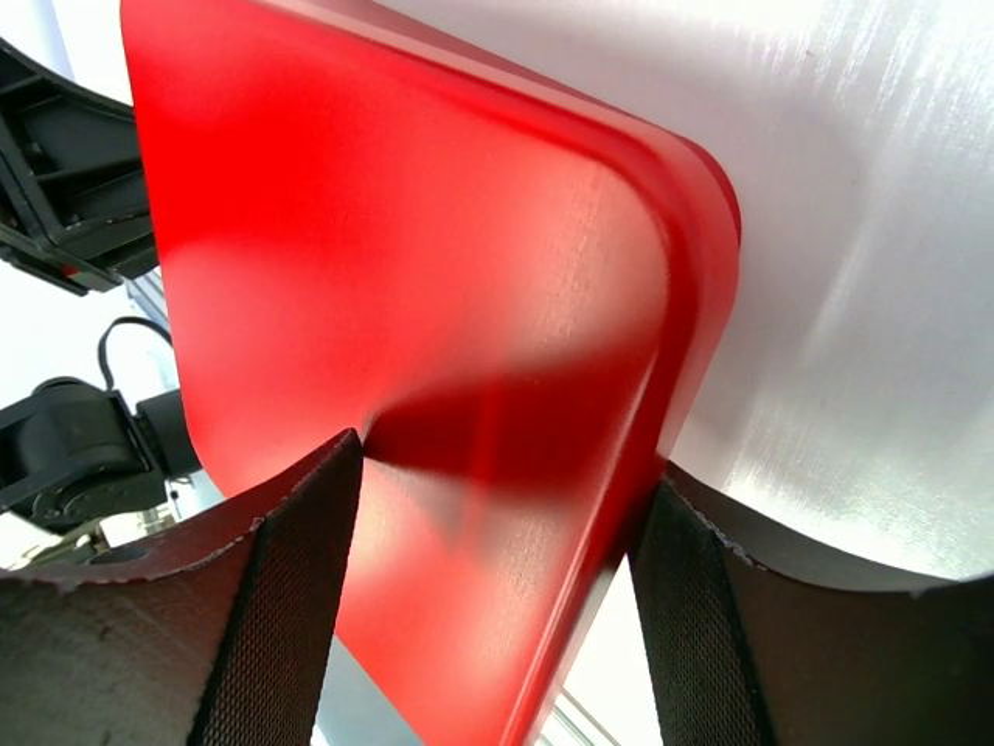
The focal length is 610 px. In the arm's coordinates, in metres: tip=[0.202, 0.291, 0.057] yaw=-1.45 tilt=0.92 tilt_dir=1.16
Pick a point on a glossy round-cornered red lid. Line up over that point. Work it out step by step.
Glossy round-cornered red lid: pixel (426, 249)
Where the gripper would land: (487, 445)
Gap right in the picture: about 0.006 m (as if seen from straight overhead; perspective puts the point's pixel left of the landing spot)
Gap up in the picture: about 0.054 m
Picture right, in the arm's axes = (cos(yaw), sin(yaw)) = (cos(-1.45), sin(-1.45)) = (0.121, -0.993)
Picture up, in the arm's axes = (-sin(yaw), cos(yaw)) = (0.993, 0.121)
Move = gap right * picture right + gap up * picture up = 0.006 * (0.121, -0.993) + 0.054 * (0.993, 0.121) = (0.054, 0.001) m
Goal = tip + move = (0.202, 0.291) + (0.054, 0.001) = (0.256, 0.292) m
Length of the move = sqrt(0.054^2 + 0.001^2) = 0.054 m
Lined up before the move (within 0.02 m)? 0.054 >= 0.02, so no
